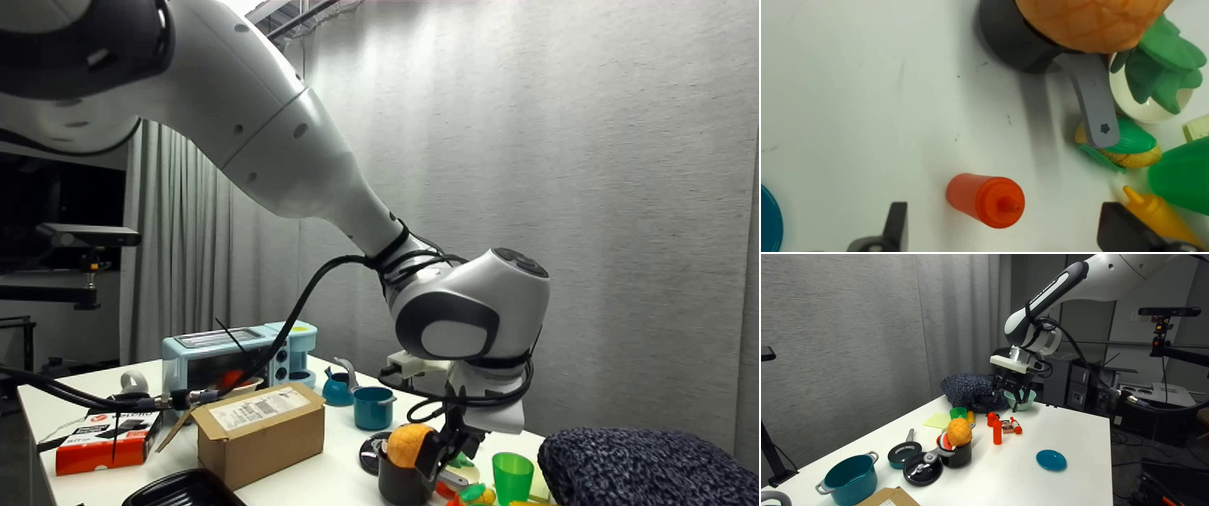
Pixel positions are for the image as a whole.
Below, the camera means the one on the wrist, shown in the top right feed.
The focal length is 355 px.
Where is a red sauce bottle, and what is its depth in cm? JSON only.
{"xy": [978, 198], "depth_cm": 24.7}
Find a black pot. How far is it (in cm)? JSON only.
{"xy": [1014, 40], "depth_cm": 29.6}
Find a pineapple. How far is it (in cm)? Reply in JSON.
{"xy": [1091, 18], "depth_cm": 21.6}
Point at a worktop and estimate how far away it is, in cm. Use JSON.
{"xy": [839, 116], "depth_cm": 30.8}
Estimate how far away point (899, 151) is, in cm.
31.5
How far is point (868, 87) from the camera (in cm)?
31.2
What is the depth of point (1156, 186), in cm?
34.3
